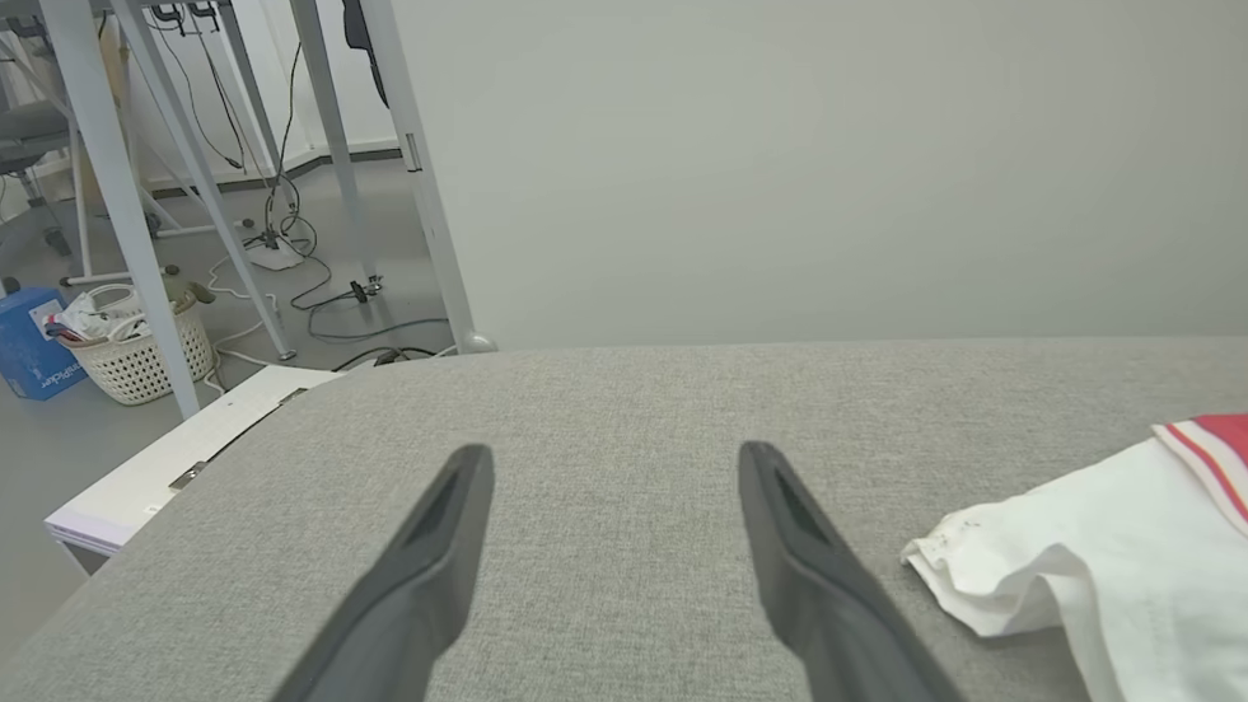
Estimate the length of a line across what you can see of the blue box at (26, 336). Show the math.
Actual span ≈ 20.8 cm
Edge pixels: (9, 297), (53, 394)
Span in pixels = sqrt((53 - 9)^2 + (394 - 297)^2) = 107 px
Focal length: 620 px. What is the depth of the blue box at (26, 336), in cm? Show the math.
Depth = focal length * actual span / span in pixels = 620 * 20.8 / 107 = 120.5 cm
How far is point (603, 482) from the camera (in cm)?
26.9
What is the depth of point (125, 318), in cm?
120.4
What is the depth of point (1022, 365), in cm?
31.4
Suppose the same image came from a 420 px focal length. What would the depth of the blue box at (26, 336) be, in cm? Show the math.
Depth = focal length * actual span / span in pixels = 420 * 20.8 / 107 = 81.6 cm
